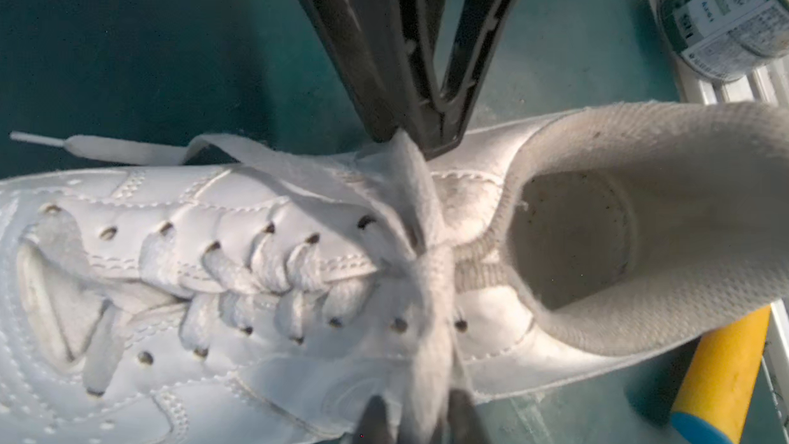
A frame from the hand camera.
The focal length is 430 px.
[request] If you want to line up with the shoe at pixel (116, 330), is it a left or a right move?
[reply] left
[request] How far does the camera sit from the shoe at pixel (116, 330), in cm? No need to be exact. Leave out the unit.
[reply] 10
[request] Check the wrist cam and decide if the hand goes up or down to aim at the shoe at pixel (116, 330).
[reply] up
